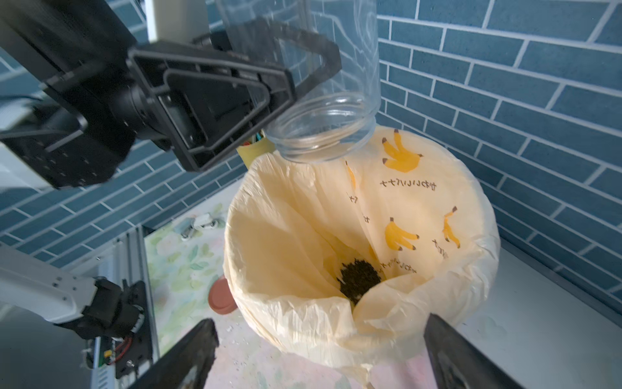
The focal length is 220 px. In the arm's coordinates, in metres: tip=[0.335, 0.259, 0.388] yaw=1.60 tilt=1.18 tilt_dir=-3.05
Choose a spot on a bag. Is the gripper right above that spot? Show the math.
Bag: at (392, 207)
Going straight down, the gripper lands at: (332, 355)
Error right in the picture: about 0.093 m
Error up in the picture: about 0.191 m
Picture right, in the arm's axes = (cos(yaw), sin(yaw)) = (cos(1.60), sin(1.60)) = (-0.029, 1.000)
Picture up, in the arm's axes = (-sin(yaw), cos(yaw)) = (-1.000, -0.029)
Move = error right * picture right + error up * picture up = 0.093 * (-0.029, 1.000) + 0.191 * (-1.000, -0.029) = (-0.194, 0.087) m
Goal = tip + move = (0.335, 0.259) + (-0.194, 0.087) = (0.141, 0.346) m
Length of the move = sqrt((-0.194)^2 + 0.087^2) = 0.213 m
Lined up (within 0.02 m)? 0.213 >= 0.02, so no
